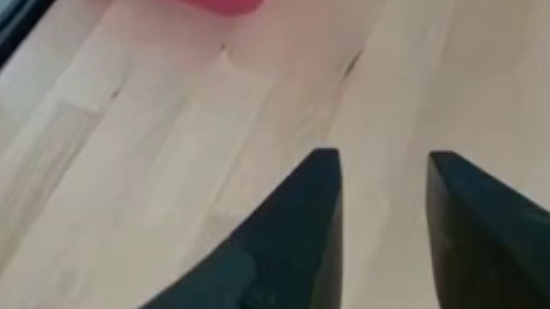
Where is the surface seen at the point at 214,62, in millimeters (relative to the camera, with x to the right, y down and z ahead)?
(-40, -63, 462)

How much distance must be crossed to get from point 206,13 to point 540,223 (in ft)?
1.412

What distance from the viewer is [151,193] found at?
410mm

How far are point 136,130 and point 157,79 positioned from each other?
0.042m

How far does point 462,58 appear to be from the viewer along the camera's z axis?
43.6 cm

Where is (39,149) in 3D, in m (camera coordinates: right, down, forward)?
(-0.147, -0.004, 0.439)

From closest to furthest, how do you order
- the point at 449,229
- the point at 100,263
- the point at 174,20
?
the point at 449,229
the point at 100,263
the point at 174,20

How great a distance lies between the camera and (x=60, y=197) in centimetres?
41.7

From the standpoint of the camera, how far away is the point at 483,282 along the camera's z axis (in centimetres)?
8.1

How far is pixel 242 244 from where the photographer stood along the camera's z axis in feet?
0.251

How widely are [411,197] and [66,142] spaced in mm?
216

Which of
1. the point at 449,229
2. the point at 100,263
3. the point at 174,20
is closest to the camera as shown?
the point at 449,229

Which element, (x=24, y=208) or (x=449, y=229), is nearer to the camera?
(x=449, y=229)

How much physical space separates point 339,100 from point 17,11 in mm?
253

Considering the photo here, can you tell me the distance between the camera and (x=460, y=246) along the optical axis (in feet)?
0.290

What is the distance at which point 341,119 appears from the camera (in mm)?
422

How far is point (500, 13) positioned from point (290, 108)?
0.521ft

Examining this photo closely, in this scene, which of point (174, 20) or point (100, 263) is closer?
point (100, 263)

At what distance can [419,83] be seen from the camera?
43.0cm

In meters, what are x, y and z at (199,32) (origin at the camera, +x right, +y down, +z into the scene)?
(-0.052, -0.086, 0.479)

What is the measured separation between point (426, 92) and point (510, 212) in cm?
35.2

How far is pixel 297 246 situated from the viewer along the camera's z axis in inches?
3.02
